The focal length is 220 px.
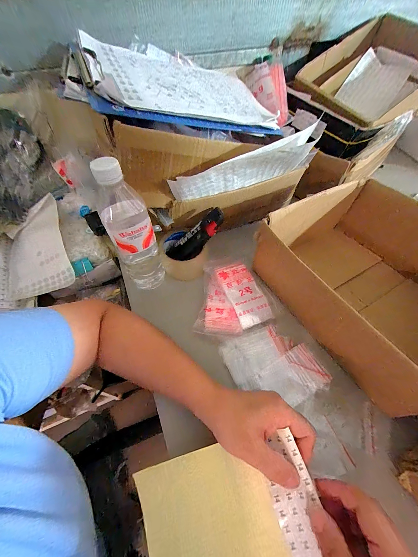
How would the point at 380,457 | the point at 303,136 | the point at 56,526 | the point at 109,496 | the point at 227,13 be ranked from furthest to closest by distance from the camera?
the point at 227,13 → the point at 109,496 → the point at 303,136 → the point at 380,457 → the point at 56,526

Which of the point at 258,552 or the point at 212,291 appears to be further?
the point at 212,291

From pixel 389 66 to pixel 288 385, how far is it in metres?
0.775

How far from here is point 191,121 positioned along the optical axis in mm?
324

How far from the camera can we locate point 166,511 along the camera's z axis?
24.7 cm

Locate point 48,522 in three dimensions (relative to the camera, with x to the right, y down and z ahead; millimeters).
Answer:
(-138, 211, 189)

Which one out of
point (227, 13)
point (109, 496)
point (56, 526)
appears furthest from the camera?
point (227, 13)

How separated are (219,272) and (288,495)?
299mm

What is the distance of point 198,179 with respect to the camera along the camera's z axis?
0.330 metres

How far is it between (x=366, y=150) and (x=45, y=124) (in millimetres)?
649

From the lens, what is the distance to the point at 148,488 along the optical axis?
256 mm

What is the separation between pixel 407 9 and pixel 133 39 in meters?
0.692

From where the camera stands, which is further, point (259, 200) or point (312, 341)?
point (259, 200)

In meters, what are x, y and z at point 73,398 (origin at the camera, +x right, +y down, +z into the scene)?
(-0.437, 0.389, 0.708)

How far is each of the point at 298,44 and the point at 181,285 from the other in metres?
0.613

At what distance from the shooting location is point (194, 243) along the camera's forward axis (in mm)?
409

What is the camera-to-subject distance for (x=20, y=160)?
438 mm

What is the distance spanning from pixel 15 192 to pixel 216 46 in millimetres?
519

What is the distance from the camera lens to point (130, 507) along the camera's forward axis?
1.207 ft

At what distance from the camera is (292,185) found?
1.550ft

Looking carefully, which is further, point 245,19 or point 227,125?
point 245,19

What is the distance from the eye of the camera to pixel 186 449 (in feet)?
0.837

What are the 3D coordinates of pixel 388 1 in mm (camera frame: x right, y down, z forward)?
(423, -654, 517)
